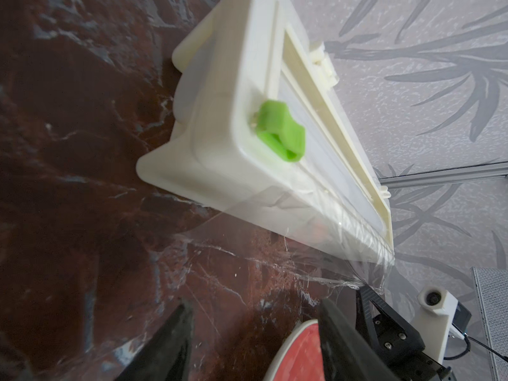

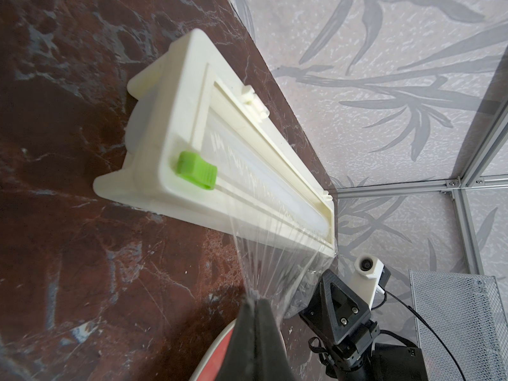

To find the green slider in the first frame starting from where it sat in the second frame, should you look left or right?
right

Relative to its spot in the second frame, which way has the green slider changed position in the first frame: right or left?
right

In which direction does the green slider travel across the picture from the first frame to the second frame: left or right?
left

